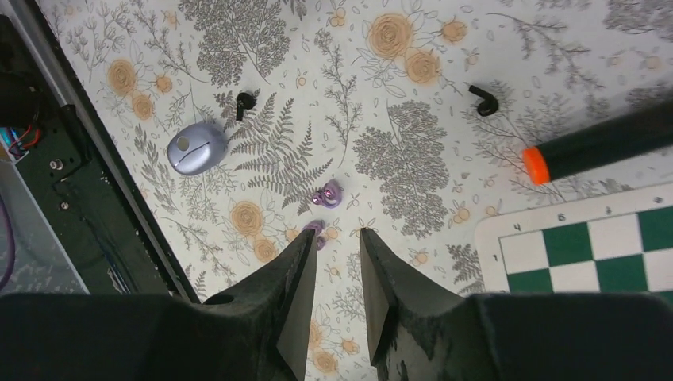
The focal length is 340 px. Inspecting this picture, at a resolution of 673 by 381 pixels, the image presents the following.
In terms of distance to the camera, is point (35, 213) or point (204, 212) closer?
point (204, 212)

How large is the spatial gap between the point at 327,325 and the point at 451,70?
0.294m

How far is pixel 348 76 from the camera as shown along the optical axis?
32.8 cm

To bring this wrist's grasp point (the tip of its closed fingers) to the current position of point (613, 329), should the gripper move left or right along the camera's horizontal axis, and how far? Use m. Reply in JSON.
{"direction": "right", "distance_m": 0.026}

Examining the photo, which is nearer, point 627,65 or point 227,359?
point 227,359

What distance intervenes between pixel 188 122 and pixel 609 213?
1.386 ft

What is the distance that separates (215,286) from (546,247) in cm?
35.8

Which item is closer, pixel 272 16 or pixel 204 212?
pixel 272 16

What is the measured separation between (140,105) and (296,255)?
0.373m

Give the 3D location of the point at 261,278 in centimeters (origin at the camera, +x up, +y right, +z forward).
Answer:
(-2.2, -2.1, 9.1)

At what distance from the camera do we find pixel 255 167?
369 mm

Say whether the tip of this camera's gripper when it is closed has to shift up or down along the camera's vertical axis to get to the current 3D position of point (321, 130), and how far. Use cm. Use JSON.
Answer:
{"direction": "up", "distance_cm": 8.2}

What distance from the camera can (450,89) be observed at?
1.013 feet

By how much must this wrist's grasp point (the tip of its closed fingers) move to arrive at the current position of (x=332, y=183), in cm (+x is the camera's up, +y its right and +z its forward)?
(2.9, -0.6, 20.0)

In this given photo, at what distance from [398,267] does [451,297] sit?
0.077 feet

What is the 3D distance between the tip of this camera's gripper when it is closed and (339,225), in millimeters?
210

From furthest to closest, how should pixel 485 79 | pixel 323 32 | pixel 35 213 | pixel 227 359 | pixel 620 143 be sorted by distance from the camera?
pixel 35 213
pixel 323 32
pixel 485 79
pixel 620 143
pixel 227 359

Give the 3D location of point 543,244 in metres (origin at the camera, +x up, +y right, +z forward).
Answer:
(-0.046, 0.187, 0.314)

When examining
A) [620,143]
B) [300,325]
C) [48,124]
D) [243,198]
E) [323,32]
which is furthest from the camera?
[48,124]

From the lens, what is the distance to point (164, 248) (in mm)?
423

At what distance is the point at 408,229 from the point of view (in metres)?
0.342

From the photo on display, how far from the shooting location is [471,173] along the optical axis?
0.318 metres

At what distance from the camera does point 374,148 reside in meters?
0.335

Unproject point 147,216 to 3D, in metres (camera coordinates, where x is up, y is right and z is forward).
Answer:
(-0.027, -0.238, 0.421)

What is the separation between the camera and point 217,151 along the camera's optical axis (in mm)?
357

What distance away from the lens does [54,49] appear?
0.405m

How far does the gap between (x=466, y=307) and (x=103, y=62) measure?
19.01 inches
